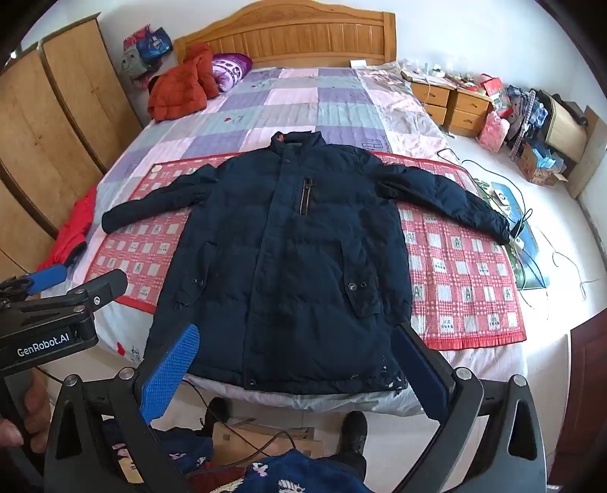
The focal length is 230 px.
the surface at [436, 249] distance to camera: 56.3 centimetres
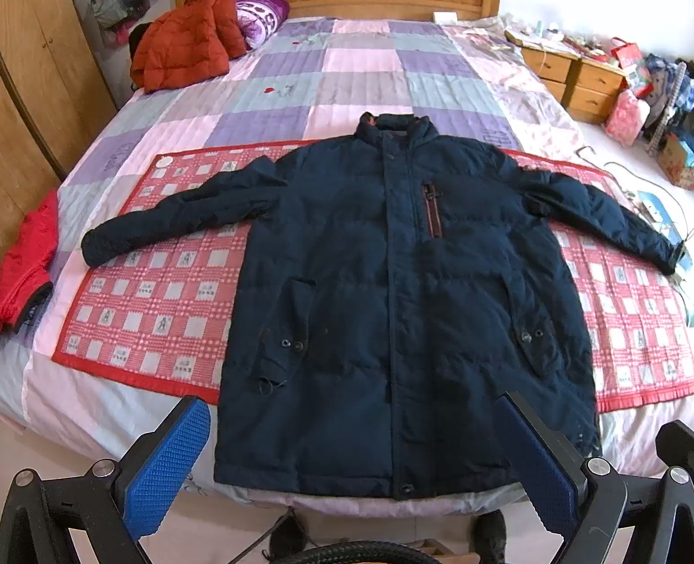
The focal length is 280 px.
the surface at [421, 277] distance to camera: 48.5 centimetres
